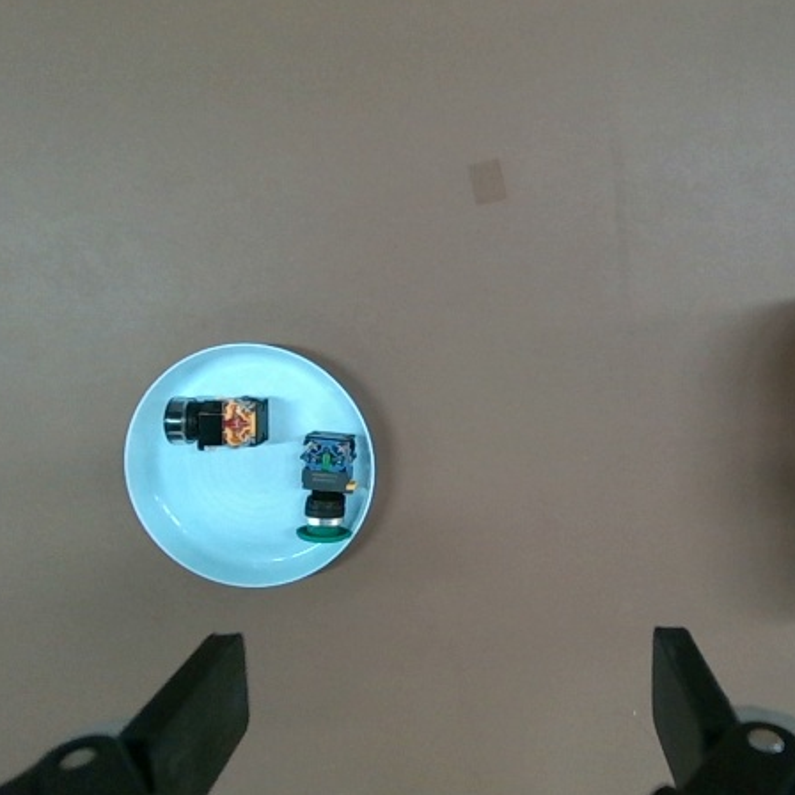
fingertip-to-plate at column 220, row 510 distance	0.419m.
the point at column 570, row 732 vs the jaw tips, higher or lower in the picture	Lower.
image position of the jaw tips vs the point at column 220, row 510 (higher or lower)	Lower.
